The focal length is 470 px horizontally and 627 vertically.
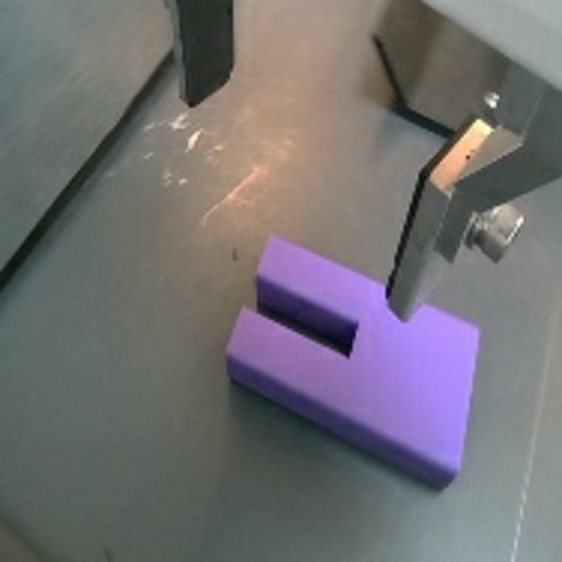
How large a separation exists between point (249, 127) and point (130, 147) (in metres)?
0.072

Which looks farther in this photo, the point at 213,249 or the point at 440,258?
the point at 213,249

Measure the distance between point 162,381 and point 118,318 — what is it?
0.036m

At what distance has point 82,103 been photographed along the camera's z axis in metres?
0.257

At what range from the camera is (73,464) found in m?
0.200

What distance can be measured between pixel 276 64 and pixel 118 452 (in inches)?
8.09

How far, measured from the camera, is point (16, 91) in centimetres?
23.6

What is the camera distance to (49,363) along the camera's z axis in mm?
218

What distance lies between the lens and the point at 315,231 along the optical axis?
25.3 centimetres

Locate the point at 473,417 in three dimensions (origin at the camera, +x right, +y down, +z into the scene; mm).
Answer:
(87, 46, 214)

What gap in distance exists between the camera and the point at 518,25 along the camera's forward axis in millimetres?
64

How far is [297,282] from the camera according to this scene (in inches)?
8.50

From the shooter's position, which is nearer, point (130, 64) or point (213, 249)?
point (213, 249)

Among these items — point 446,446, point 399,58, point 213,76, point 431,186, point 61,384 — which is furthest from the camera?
point 399,58

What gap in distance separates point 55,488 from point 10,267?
9.2 cm

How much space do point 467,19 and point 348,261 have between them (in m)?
0.178

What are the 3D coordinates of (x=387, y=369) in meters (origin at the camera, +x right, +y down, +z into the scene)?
(0.045, 0.028, 0.200)

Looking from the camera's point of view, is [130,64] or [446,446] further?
[130,64]

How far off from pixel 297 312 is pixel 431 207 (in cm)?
12.1

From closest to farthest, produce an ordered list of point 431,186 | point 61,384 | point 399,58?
point 431,186, point 61,384, point 399,58

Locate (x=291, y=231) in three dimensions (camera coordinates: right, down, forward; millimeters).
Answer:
(5, -20, 252)

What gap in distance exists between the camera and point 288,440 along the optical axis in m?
0.207

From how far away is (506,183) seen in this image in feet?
0.312
